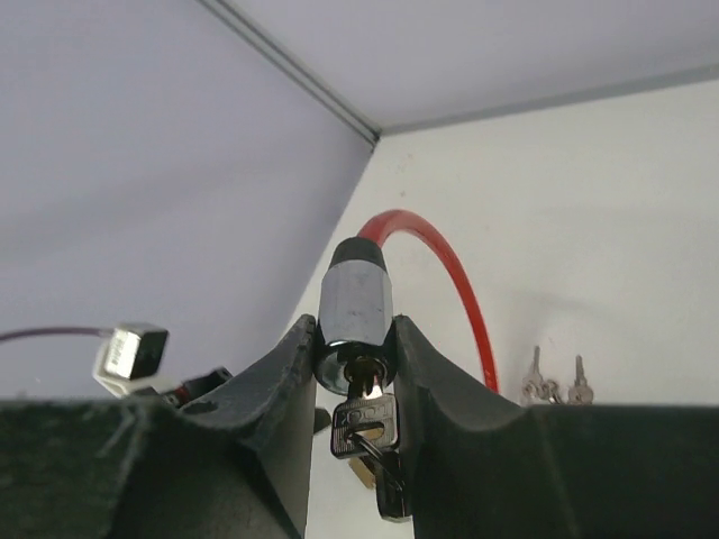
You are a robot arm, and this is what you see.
Depth-wise, which is further back, the surface at (164, 233) or the surface at (80, 102)? Tell me briefly.
Answer:
The surface at (164, 233), it's more distant.
How far away from the viewer does the surface at (257, 320) sit? I need it in m. Tell me briefly.
Answer:
Maybe 0.856 m.
I want to know how far the surface at (190, 399) is from the camera. I need it in m. Tell me briefly.
Answer:
Around 0.364 m.
